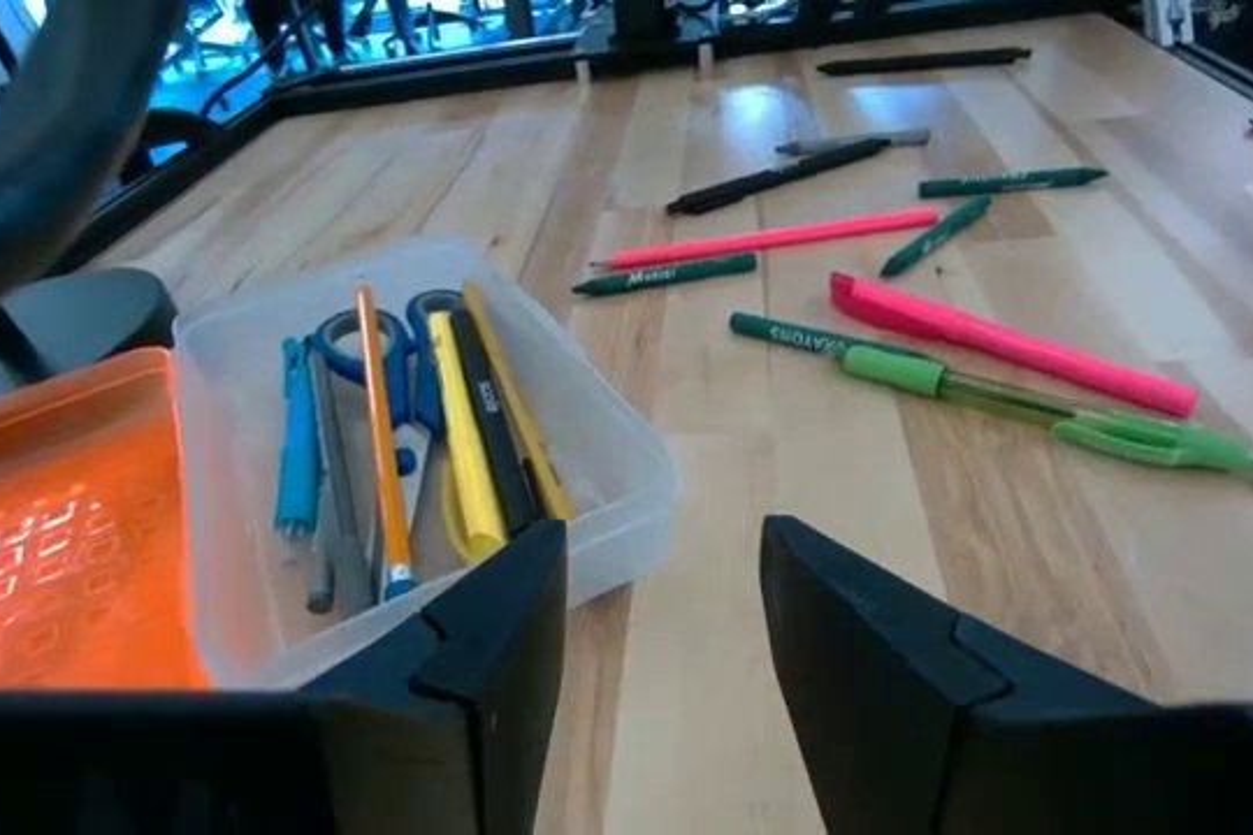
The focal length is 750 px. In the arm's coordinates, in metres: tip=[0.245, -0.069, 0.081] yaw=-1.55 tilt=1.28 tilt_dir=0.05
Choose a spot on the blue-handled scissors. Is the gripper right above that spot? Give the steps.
Blue-handled scissors: at (381, 344)
Going straight down, the gripper lands: below the image
Offset right in the image ≈ -0.110 m
Offset up in the image ≈ 0.201 m
Image right, in the arm's axes = (cos(yaw), sin(yaw)) = (cos(-1.55), sin(-1.55)) = (0.021, -1.000)
Image up, in the arm's axes = (-sin(yaw), cos(yaw)) = (1.000, 0.021)
Move = offset right · image right + offset up · image up = -0.110 · (0.021, -1.000) + 0.201 · (1.000, 0.021) = (0.199, 0.114) m
New position = tip + move = (0.245, -0.069) + (0.199, 0.114) = (0.444, 0.045) m
Distance to move = √(0.199² + 0.114²) = 0.229 m
Lined up (within 0.02 m)? 0.229 ≥ 0.02, so no
